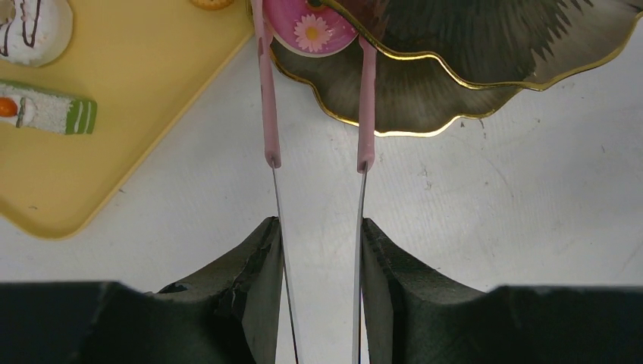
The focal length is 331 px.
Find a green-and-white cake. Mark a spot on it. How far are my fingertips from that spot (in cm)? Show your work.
Where the fingertips would meet: at (322, 226), depth ≈ 14.9 cm
Green-and-white cake: at (46, 113), depth ≈ 23.0 cm
Ahead = object depth - fingertip depth = 23.0 - 14.9 = 8.1 cm
Right of the fingertips ≈ -19.6 cm
Down from the fingertips ≈ -6.9 cm
Distance = √(ahead² + right² + down²) = √(8.1² + (-19.6)² + (-6.9)²) = 22.3 cm
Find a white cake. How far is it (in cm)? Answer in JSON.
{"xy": [30, 26], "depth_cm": 22.2}
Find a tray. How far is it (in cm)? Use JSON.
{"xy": [137, 113], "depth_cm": 26.7}
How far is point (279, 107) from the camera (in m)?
0.277
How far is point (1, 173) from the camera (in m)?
0.268
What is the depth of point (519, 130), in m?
0.298
